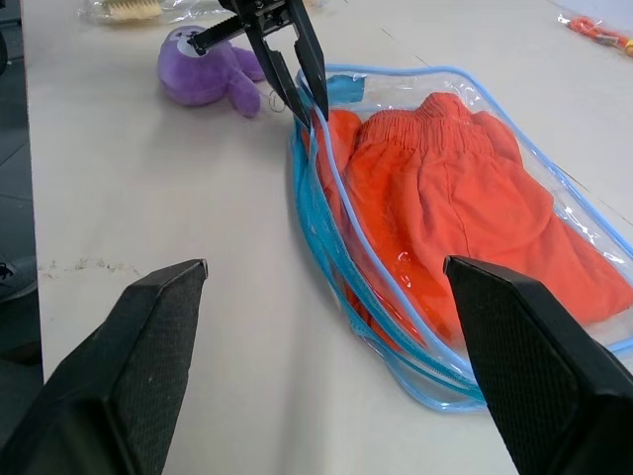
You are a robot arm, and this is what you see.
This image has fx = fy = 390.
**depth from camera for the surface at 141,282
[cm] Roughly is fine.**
Around 8 centimetres

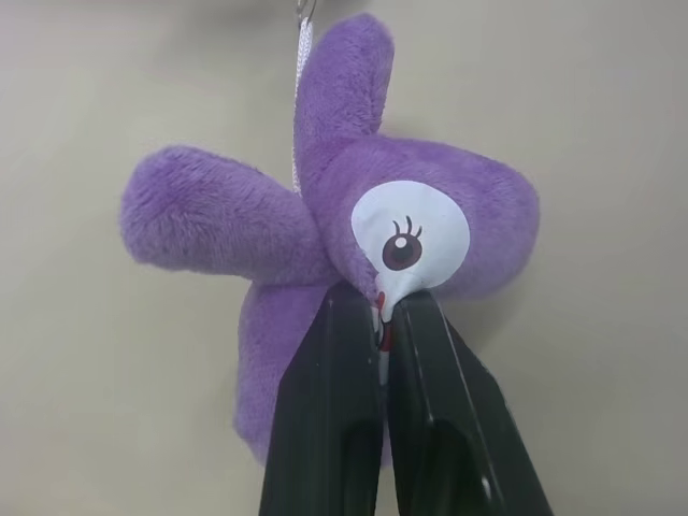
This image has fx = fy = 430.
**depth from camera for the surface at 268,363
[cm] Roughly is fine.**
Around 11 centimetres

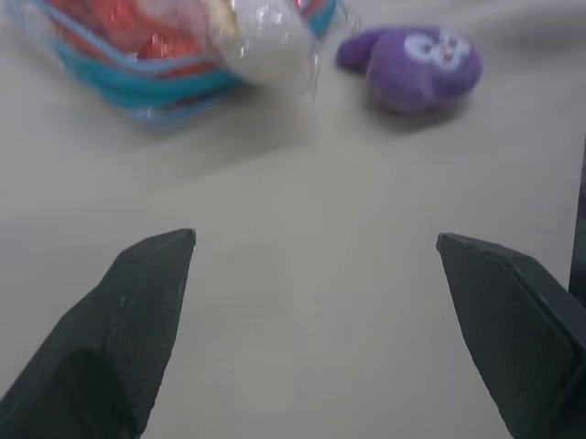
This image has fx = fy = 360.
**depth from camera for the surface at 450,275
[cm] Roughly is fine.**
Around 10 centimetres

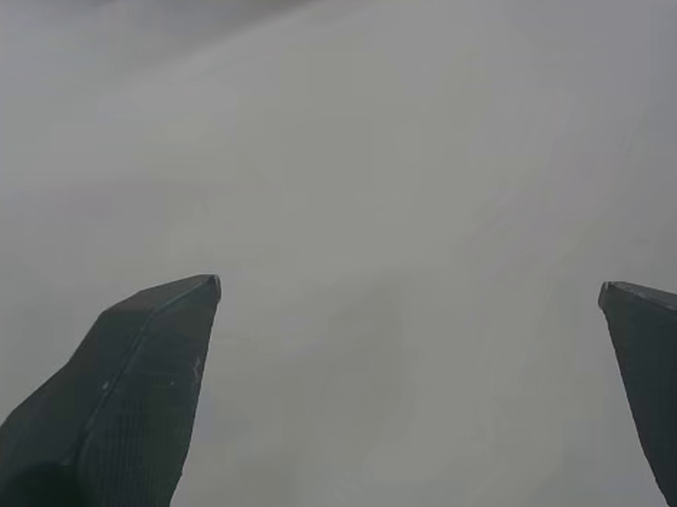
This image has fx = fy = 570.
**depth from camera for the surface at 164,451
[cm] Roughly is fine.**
Around 8 centimetres

